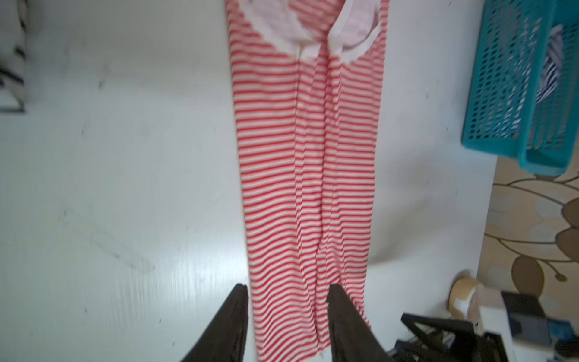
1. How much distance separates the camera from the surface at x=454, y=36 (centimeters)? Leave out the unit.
37.8
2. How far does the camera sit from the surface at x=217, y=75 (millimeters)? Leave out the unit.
219
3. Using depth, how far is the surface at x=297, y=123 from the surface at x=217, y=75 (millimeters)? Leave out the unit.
107
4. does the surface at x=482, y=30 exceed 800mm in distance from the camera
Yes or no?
No
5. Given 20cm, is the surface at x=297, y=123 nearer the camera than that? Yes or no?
No
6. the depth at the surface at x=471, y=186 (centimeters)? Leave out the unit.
47.9
